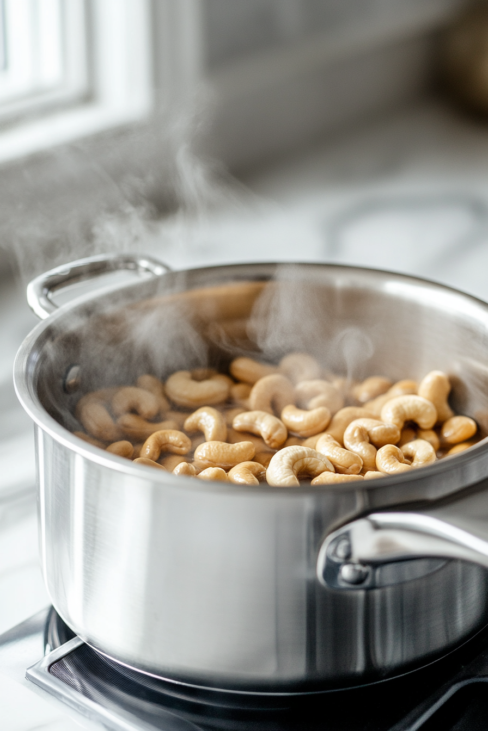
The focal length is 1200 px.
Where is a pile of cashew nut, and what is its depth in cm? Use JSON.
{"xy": [276, 423], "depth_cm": 60.0}
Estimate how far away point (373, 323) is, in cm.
65.6
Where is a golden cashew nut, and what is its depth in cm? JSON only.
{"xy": [296, 465], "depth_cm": 53.4}
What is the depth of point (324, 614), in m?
0.47
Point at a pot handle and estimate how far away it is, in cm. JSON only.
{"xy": [84, 274], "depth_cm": 62.9}
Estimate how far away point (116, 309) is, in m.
0.61
